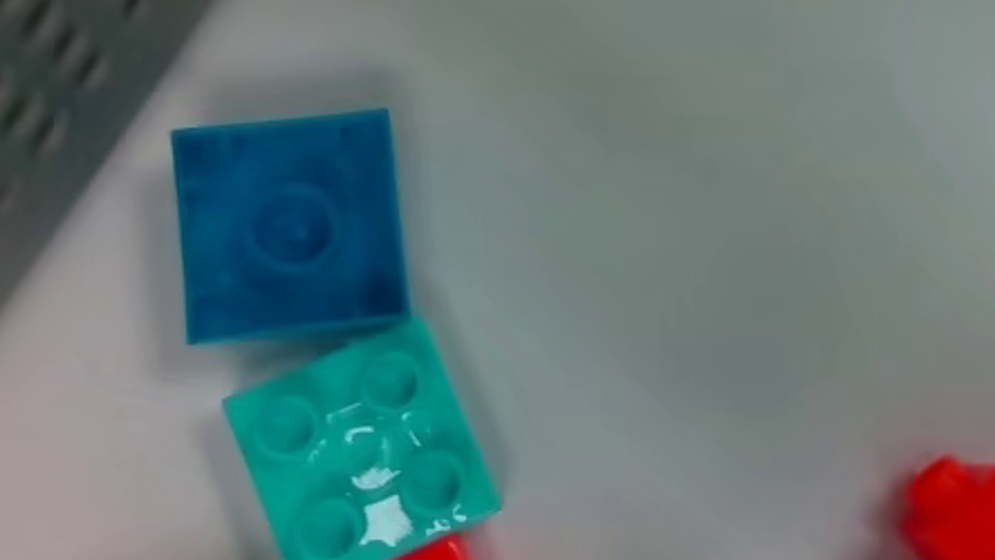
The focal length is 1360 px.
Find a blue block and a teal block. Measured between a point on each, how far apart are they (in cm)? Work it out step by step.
Blue block: pixel (292, 238), depth ≈ 20.2 cm
Teal block: pixel (361, 451), depth ≈ 19.8 cm
Offset in the image plane ≈ 3.3 cm
Depth offset = 20.2 − 19.8 = 0.4 cm
Straight-line distance = √(offset in the image plane² + depth offset²) = √(3.3² + 0.4²) = 3.3 cm
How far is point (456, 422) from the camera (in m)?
0.200
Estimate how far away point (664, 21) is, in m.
0.221
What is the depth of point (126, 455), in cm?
20.4
